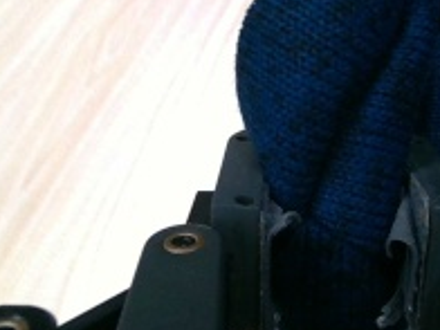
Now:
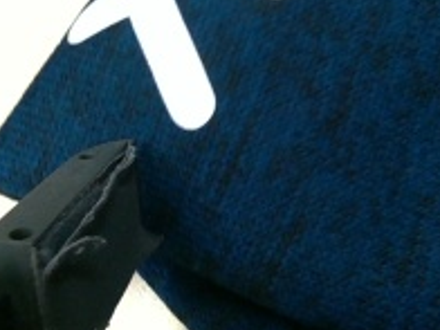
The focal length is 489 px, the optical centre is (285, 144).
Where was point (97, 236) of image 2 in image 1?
on the gripper
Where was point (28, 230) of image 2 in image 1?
on the gripper
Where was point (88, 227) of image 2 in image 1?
on the gripper
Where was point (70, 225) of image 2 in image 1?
on the gripper
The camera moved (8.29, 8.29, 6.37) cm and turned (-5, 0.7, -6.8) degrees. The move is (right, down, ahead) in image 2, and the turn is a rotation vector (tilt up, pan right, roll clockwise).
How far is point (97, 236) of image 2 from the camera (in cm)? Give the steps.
In image 1: it moves with the camera, so can't triangulate
Depth ≈ 7.6 cm
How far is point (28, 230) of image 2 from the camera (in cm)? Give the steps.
In image 1: it moves with the camera, so can't triangulate
Depth ≈ 6.5 cm
